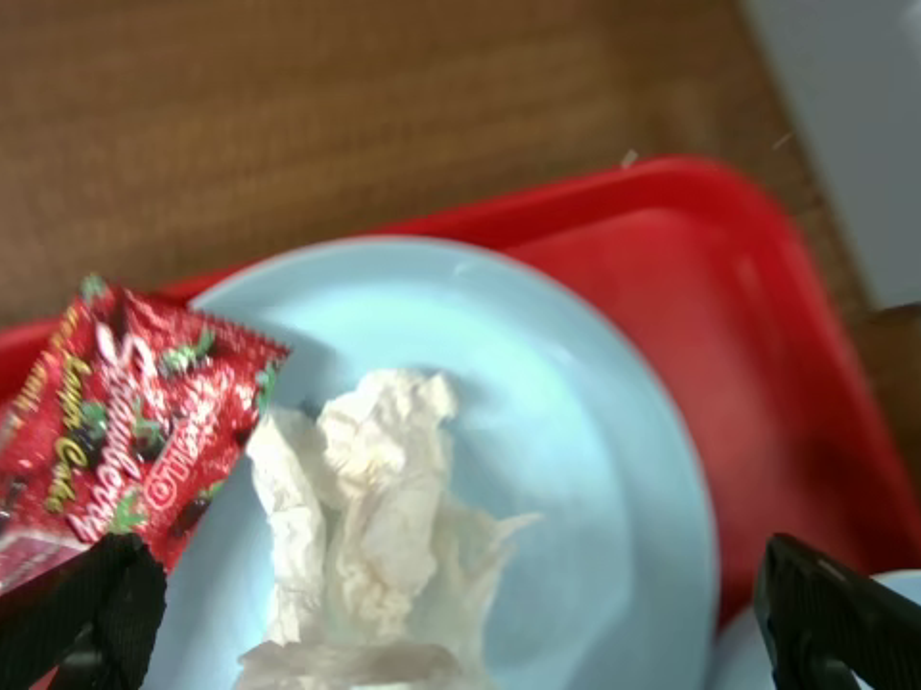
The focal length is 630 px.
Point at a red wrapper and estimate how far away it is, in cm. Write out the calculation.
Location: (110, 459)
Opposite edges: (7, 423), (193, 525)
Size in the image = sqrt((193 - 7)^2 + (525 - 423)^2) = 212 px
Actual size: about 5.3 cm
Distance = focal length * actual size / size in the image = 630 * 5.3 / 212 = 15.8 cm
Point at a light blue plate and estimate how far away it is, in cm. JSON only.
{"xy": [576, 453], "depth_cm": 20.0}
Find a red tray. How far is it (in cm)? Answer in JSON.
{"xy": [661, 236], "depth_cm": 23.0}
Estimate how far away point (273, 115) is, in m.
0.213
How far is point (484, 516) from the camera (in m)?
0.195
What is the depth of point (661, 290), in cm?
22.6
